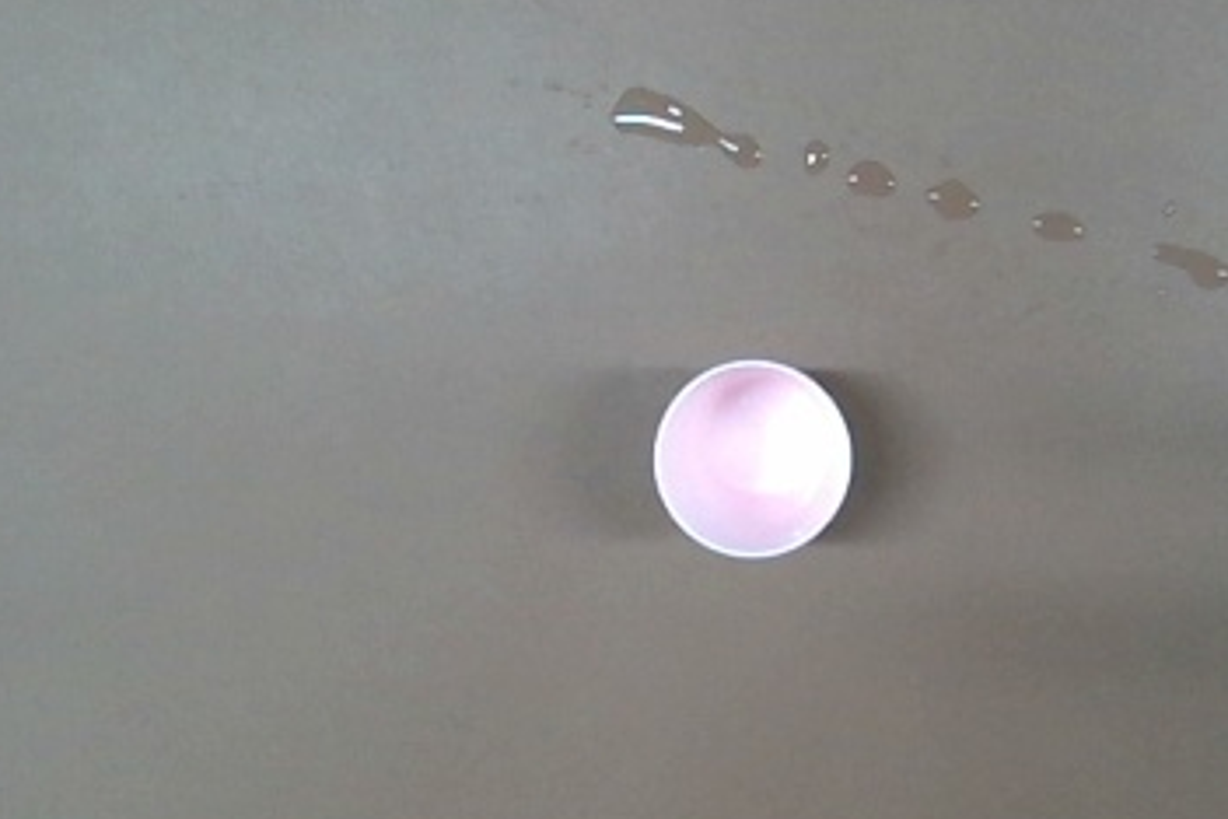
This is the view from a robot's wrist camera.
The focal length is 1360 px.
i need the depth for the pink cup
Roughly 60.6 centimetres
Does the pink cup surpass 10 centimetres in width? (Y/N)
N
